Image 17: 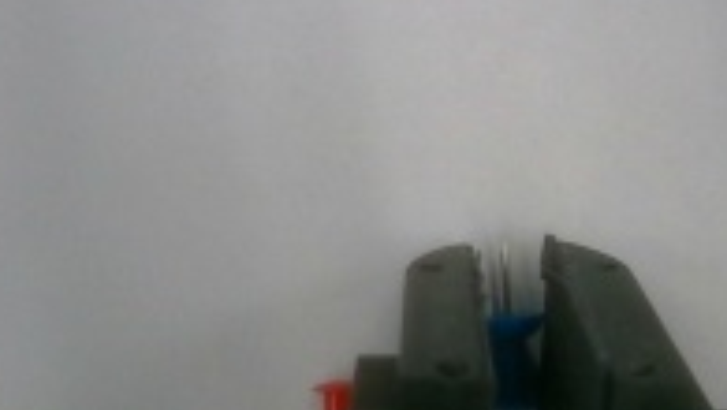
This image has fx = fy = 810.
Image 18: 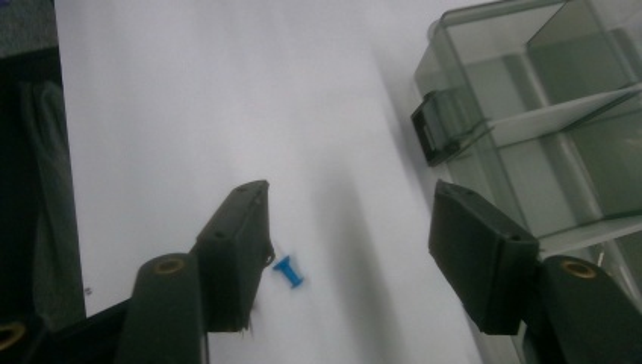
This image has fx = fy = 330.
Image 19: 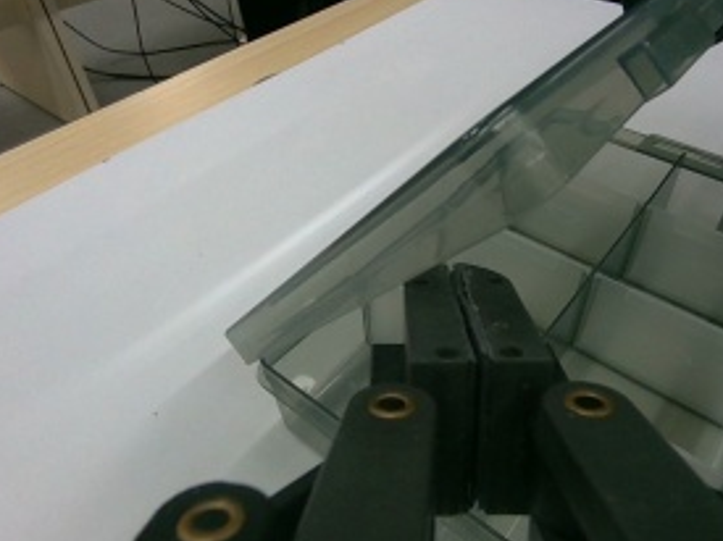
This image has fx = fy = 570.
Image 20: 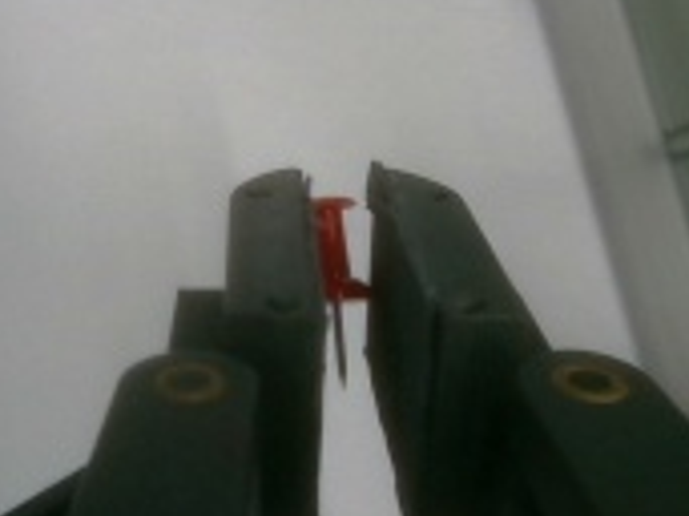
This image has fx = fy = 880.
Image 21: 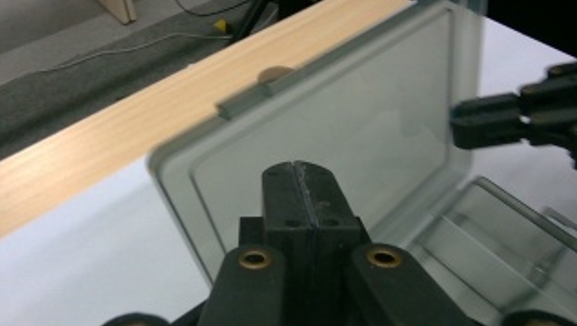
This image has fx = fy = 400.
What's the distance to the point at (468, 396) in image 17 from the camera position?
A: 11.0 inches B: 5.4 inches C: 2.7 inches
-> C: 2.7 inches
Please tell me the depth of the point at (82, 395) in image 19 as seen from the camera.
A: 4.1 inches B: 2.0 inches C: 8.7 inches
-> C: 8.7 inches
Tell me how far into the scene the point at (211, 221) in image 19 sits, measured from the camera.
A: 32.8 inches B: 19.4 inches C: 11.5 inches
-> C: 11.5 inches
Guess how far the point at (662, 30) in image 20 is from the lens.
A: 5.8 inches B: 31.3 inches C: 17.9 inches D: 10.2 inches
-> A: 5.8 inches
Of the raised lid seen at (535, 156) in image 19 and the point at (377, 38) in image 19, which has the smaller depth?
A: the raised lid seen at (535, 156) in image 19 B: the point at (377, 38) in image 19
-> A: the raised lid seen at (535, 156) in image 19
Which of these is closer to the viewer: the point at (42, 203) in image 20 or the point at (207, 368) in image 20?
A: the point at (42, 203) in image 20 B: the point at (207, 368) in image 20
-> B: the point at (207, 368) in image 20
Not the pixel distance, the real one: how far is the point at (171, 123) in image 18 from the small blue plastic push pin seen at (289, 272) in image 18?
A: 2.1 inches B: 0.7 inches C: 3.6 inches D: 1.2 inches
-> C: 3.6 inches
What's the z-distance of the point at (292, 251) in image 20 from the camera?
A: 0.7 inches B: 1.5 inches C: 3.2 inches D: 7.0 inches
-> C: 3.2 inches
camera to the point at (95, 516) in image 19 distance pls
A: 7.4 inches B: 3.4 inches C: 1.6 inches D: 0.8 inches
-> A: 7.4 inches
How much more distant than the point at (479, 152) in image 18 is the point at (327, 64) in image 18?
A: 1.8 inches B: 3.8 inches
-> A: 1.8 inches
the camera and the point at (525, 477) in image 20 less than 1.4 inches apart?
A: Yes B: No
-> B: No
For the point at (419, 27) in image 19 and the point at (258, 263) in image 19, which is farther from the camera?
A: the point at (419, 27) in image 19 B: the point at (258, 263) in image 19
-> A: the point at (419, 27) in image 19
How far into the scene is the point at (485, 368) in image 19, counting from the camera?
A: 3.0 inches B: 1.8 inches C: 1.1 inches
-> A: 3.0 inches
